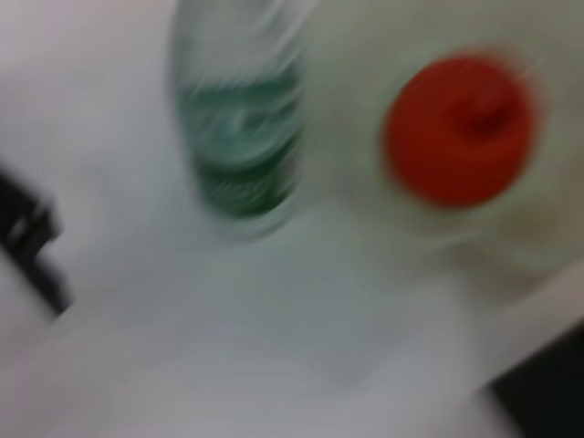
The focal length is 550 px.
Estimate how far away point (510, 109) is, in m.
0.291
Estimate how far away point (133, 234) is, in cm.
32.4
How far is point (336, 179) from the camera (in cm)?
34.0
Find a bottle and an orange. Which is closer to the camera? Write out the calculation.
Bottle: pixel (239, 137), depth ≈ 23.8 cm
Orange: pixel (455, 127), depth ≈ 28.7 cm
Comparison: 23.8 < 28.7
Closer to the camera: bottle
